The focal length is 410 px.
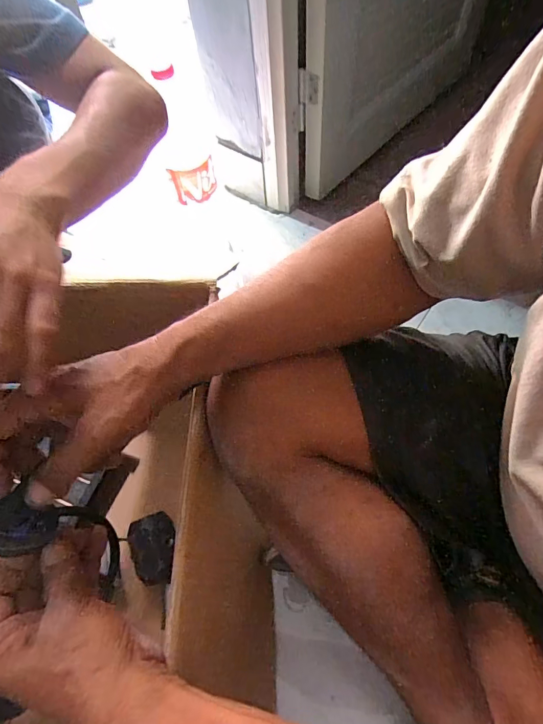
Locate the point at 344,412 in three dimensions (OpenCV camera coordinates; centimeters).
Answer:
(6.6, 4.5, 37.1)

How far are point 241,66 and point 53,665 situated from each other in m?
0.741

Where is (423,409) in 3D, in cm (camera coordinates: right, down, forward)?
(16.4, 5.2, 44.6)

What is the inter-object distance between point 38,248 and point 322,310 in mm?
206

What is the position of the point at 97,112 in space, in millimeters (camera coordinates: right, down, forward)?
(-155, -221, 365)

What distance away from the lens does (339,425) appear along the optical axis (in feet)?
1.214

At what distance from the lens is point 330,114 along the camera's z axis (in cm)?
81.3

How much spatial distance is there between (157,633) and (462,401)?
439 millimetres

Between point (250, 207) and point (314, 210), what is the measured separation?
0.491 ft

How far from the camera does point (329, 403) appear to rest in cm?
36.7

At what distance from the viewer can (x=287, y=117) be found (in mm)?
717

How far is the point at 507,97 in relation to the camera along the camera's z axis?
23.2cm

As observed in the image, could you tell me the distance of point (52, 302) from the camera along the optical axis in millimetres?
242

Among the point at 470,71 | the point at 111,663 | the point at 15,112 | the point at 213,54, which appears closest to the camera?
the point at 111,663

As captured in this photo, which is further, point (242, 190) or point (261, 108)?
point (242, 190)

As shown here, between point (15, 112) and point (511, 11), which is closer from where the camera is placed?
point (15, 112)

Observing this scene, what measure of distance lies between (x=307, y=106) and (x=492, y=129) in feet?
1.874

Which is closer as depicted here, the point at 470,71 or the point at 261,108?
the point at 261,108

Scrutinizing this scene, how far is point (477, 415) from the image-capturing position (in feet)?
1.448

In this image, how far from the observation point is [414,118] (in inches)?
37.61

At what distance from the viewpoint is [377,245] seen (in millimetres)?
322

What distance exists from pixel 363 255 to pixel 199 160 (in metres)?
0.646

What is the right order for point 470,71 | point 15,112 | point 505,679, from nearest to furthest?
point 505,679 → point 15,112 → point 470,71
